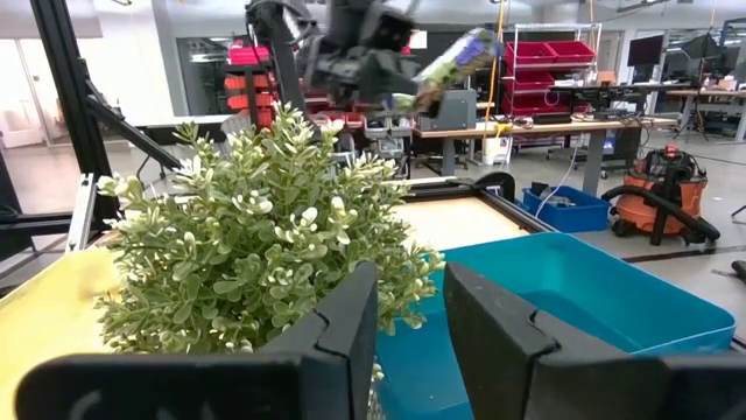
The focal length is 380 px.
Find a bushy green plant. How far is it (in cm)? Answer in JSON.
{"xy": [239, 250], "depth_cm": 16.9}
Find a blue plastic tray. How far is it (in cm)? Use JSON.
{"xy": [597, 292], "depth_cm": 37.8}
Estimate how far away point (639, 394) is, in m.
0.038
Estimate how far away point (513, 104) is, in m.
2.924
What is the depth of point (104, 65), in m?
4.048
